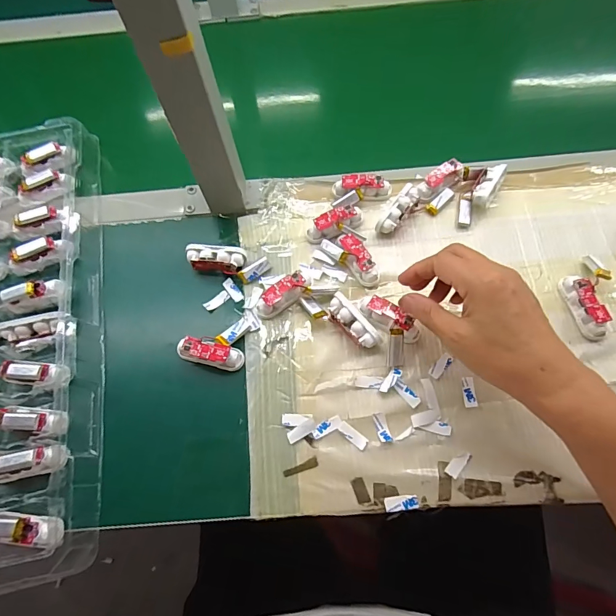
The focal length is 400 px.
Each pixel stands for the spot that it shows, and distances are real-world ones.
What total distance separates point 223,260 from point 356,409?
19.3 centimetres

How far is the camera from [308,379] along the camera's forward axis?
1.179ft

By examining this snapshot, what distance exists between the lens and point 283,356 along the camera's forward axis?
369 millimetres

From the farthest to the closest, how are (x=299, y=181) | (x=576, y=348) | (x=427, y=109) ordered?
(x=427, y=109)
(x=299, y=181)
(x=576, y=348)

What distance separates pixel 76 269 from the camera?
39.8cm

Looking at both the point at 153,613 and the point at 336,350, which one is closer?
the point at 336,350

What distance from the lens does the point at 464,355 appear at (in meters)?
0.286

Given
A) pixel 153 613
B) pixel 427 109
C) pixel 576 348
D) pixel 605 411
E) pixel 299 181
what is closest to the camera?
pixel 605 411

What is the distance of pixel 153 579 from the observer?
3.042ft

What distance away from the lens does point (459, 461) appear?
0.323 meters

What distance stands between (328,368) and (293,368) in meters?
0.032

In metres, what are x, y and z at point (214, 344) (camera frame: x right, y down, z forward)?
(-0.086, 0.033, 0.361)

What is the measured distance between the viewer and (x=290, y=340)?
0.374 meters

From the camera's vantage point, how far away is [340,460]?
1.081ft

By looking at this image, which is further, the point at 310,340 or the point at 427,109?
the point at 427,109

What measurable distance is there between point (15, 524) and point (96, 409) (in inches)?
3.81

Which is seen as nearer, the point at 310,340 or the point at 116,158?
the point at 310,340

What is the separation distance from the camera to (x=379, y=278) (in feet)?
1.298

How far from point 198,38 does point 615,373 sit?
0.433 metres

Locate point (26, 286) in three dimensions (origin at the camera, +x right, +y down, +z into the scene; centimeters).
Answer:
(-26.3, -2.0, 37.0)

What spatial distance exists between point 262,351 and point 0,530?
0.239 meters

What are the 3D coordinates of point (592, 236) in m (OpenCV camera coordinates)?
(0.288, -0.072, 0.402)

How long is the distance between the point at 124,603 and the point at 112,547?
0.398 ft
